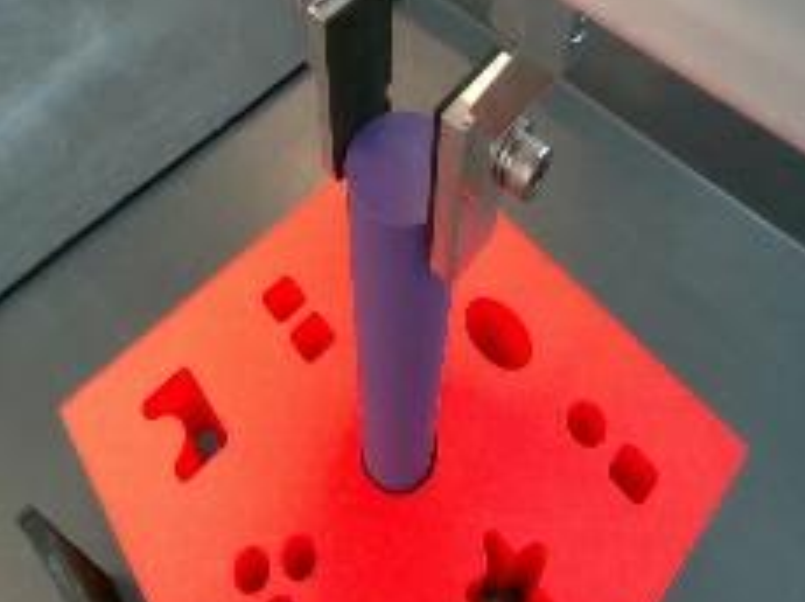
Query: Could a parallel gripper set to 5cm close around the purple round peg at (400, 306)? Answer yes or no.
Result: Yes
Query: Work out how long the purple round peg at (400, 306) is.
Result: 12.8cm
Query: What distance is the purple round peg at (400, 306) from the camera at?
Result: 15.7cm
